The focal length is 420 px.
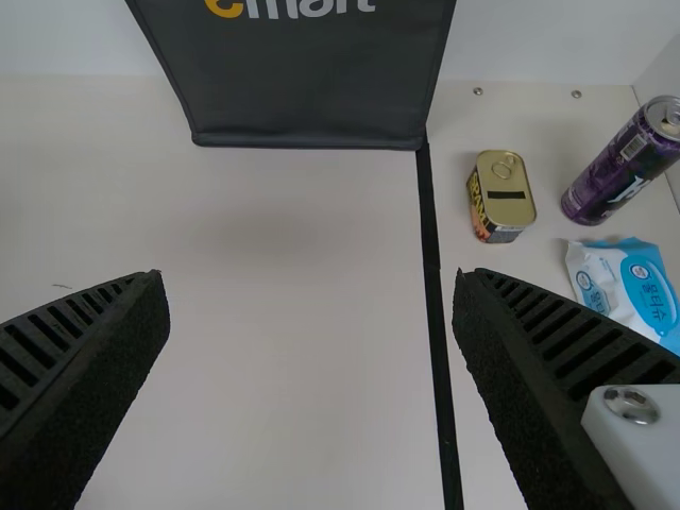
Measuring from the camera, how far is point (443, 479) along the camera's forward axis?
384 millimetres

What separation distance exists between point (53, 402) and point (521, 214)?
1.501ft

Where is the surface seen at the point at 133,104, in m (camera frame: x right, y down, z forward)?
(-0.285, -0.206, 0.569)

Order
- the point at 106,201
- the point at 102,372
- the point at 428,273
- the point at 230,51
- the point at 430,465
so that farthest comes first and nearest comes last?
1. the point at 106,201
2. the point at 428,273
3. the point at 230,51
4. the point at 430,465
5. the point at 102,372

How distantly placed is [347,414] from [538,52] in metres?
0.520

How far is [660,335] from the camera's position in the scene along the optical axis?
39.1cm

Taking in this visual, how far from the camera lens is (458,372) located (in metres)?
0.425

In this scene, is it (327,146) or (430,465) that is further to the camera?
(327,146)

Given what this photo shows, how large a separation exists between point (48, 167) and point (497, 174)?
55.2cm

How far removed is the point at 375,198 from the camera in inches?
20.11

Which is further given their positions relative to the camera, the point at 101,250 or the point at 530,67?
the point at 530,67

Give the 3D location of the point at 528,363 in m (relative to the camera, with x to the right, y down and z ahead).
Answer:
(0.035, 0.020, 0.077)

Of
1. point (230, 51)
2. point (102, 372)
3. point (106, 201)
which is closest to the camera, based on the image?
point (102, 372)

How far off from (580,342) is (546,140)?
21.81 inches

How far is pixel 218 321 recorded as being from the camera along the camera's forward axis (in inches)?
17.46

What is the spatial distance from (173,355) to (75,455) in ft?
1.258

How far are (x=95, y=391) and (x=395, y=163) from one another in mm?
492

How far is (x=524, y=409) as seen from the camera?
74 millimetres

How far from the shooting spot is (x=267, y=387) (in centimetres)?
41.6

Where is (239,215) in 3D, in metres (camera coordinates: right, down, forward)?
(-0.121, -0.047, 0.498)

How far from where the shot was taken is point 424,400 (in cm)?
41.4

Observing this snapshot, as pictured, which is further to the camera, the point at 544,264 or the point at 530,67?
the point at 530,67

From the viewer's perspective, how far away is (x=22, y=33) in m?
0.534
